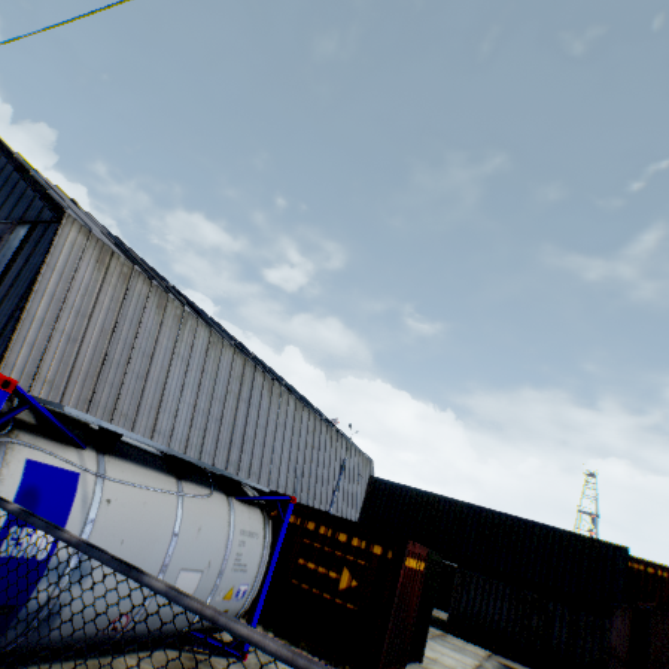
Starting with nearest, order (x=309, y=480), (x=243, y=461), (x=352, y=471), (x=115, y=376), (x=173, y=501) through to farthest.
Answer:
1. (x=173, y=501)
2. (x=115, y=376)
3. (x=243, y=461)
4. (x=309, y=480)
5. (x=352, y=471)

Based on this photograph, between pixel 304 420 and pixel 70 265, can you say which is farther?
pixel 304 420

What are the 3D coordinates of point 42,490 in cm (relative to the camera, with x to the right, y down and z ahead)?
(-316, 170, 495)

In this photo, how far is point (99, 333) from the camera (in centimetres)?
2132

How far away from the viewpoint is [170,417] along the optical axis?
25.4 meters

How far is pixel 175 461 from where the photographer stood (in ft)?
24.5

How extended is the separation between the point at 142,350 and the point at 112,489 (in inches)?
761

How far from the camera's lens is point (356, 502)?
52.2 metres

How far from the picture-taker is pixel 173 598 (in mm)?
2365

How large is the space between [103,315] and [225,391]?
35.3 ft

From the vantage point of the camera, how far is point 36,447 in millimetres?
4988

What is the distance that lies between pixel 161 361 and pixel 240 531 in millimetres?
18474

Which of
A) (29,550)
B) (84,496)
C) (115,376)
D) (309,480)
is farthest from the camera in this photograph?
(309,480)

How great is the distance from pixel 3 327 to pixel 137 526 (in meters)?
16.8

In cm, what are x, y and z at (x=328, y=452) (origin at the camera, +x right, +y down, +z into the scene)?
(-65, 1139, 4614)

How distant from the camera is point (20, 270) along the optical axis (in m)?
20.1

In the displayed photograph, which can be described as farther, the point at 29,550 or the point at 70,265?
the point at 70,265

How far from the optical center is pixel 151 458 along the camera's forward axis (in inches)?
275

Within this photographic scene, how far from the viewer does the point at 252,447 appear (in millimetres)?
33112

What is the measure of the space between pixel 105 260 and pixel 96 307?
244cm

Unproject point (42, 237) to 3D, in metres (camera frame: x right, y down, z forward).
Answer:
(-13.24, -4.37, 20.63)

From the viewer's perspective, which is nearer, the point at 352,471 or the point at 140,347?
the point at 140,347

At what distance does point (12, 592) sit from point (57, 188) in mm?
31037
